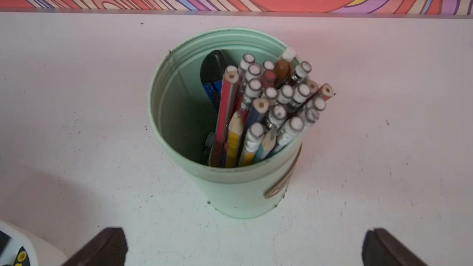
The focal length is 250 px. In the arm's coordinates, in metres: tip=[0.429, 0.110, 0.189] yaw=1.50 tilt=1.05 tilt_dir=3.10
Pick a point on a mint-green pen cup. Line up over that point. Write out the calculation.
Mint-green pen cup: at (244, 191)
Spot straight below the gripper: (257, 265)
Gap right in the image ~ -0.008 m
Gap up in the image ~ 0.036 m
Image right, in the arm's axes = (cos(yaw), sin(yaw)) = (cos(1.50), sin(1.50)) = (0.071, 0.997)
Image up, in the arm's axes = (-sin(yaw), cos(yaw)) = (-0.997, 0.071)
Move = gap right * image right + gap up * image up = -0.008 * (0.071, 0.997) + 0.036 * (-0.997, 0.071) = (-0.036, -0.005) m
New position = tip + move = (0.429, 0.110) + (-0.036, -0.005) = (0.393, 0.105) m
Distance to move = sqrt((-0.036)**2 + (-0.005)**2) = 0.036 m
Lined up before moving (within 0.02 m)? 0.036 >= 0.02, so no
